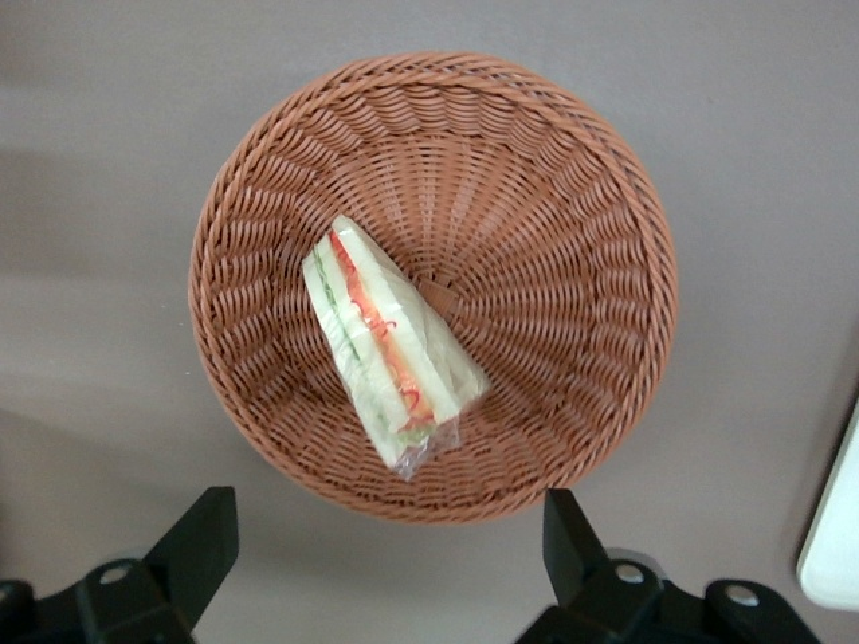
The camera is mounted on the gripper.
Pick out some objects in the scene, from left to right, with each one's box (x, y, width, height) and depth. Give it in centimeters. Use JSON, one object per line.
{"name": "brown wicker basket", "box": [189, 52, 487, 471], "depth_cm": 33.7}
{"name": "wrapped sandwich", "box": [303, 216, 186, 263], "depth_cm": 26.0}

